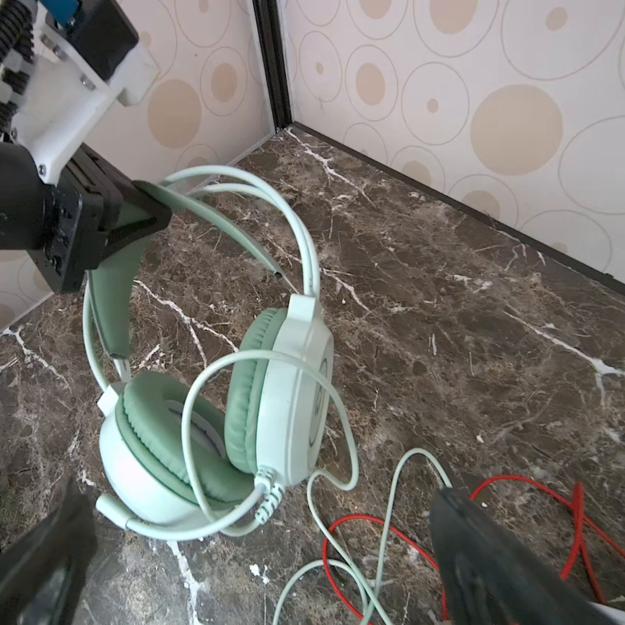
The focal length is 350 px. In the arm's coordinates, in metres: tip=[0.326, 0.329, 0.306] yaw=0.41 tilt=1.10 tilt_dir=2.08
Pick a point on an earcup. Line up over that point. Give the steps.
Earcup: at (260, 339)
Going straight down, the gripper lands at: (322, 556)
Gap right in the image ~ -0.013 m
Gap up in the image ~ 0.088 m
Image right, in the arm's axes = (cos(yaw), sin(yaw)) = (cos(0.41), sin(0.41)) = (0.917, 0.399)
Image up, in the arm's axes = (-sin(yaw), cos(yaw)) = (-0.399, 0.917)
Move = gap right * image right + gap up * image up = -0.013 * (0.917, 0.399) + 0.088 * (-0.399, 0.917) = (-0.047, 0.076) m
New position = tip + move = (0.326, 0.329) + (-0.047, 0.076) = (0.279, 0.405) m
Distance to move = sqrt((-0.047)**2 + 0.076**2) = 0.089 m
Already lined up (within 0.02 m)? 0.089 >= 0.02, so no
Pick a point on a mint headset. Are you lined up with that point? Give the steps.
Mint headset: at (194, 463)
Going straight down, the gripper lands at: (322, 556)
Gap right in the image ~ -0.055 m
Gap up in the image ~ 0.034 m
Image right, in the arm's axes = (cos(yaw), sin(yaw)) = (cos(0.41), sin(0.41)) = (0.917, 0.399)
Image up, in the arm's axes = (-sin(yaw), cos(yaw)) = (-0.399, 0.917)
Move = gap right * image right + gap up * image up = -0.055 * (0.917, 0.399) + 0.034 * (-0.399, 0.917) = (-0.064, 0.009) m
New position = tip + move = (0.326, 0.329) + (-0.064, 0.009) = (0.262, 0.338) m
Distance to move = sqrt((-0.064)**2 + 0.009**2) = 0.065 m
Lined up (within 0.02 m)? 0.065 >= 0.02, so no
